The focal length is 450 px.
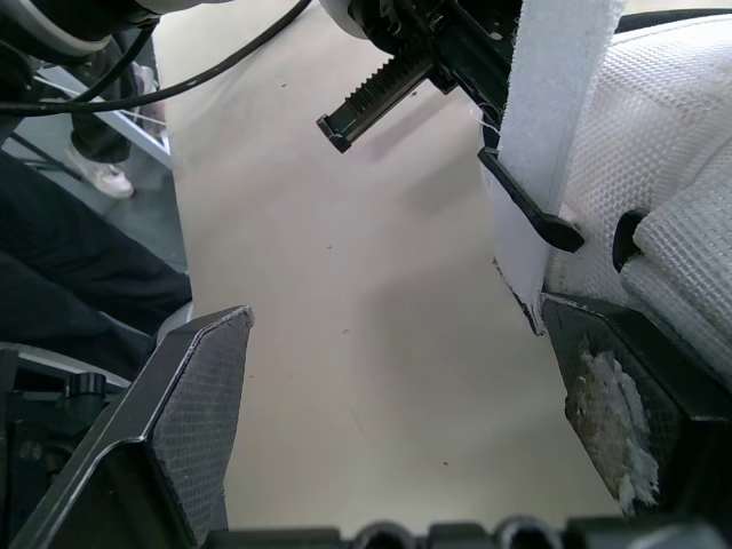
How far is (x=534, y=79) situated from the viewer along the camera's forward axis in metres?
0.077

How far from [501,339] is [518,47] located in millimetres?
89

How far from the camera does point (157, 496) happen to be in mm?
61

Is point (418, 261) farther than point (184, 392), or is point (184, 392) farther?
point (418, 261)

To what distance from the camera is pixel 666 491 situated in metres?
0.062

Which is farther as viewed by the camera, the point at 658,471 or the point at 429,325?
the point at 429,325

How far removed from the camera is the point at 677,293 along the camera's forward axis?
69mm

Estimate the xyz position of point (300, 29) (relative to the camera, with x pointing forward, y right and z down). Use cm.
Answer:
(25.1, -3.8, -13.9)

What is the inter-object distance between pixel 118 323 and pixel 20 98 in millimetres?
692

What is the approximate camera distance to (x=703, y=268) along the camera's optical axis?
0.206 feet

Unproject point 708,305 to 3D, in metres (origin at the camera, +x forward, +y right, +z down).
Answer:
(0.063, 0.049, 0.004)

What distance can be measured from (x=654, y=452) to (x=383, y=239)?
124 millimetres

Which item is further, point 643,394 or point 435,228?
point 435,228

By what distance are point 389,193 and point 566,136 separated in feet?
0.360

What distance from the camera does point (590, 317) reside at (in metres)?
0.079

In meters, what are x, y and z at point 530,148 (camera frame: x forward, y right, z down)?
(0.086, 0.031, -0.025)

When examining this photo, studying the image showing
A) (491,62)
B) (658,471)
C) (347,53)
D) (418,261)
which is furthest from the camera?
(347,53)

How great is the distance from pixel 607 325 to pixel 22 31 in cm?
25.5

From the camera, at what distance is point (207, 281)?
8.03 inches

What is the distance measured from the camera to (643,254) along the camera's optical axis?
0.246 ft

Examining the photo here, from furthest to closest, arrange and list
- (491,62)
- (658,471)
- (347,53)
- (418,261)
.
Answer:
(347,53)
(418,261)
(491,62)
(658,471)

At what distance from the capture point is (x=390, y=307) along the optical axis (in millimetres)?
162

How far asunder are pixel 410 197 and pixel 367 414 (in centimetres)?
8.5
